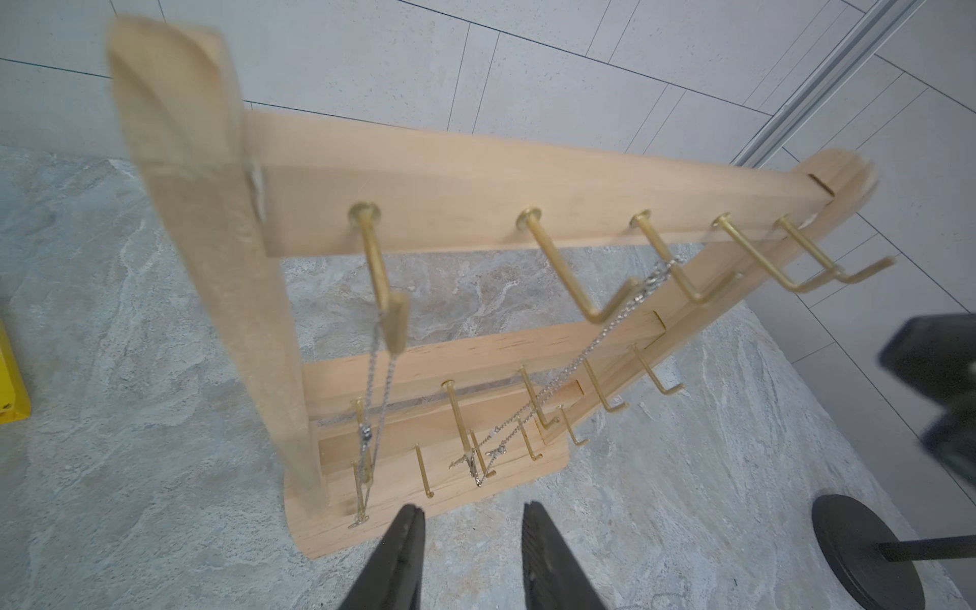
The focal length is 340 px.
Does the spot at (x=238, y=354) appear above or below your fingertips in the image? The spot at (x=238, y=354) appears above the fingertips in the image.
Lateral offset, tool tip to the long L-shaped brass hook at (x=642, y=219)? Probably 2.0 inches right.
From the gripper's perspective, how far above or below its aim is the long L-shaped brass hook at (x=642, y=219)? Go 2.6 inches up.
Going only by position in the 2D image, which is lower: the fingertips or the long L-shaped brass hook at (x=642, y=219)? The fingertips are lower in the 2D image.
